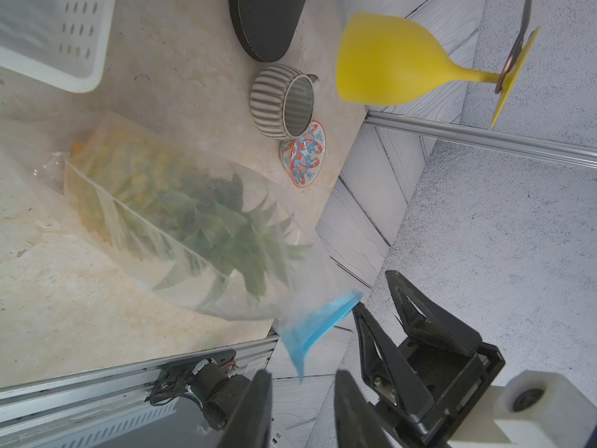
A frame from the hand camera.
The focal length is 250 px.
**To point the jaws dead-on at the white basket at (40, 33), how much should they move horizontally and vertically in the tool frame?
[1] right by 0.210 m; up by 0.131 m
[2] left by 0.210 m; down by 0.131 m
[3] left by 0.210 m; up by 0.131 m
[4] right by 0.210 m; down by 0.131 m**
[3] left by 0.210 m; up by 0.131 m

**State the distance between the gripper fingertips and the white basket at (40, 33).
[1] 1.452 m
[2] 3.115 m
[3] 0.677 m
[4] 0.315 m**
[4] 0.315 m

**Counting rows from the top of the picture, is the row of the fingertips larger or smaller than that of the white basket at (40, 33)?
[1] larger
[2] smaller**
[1] larger

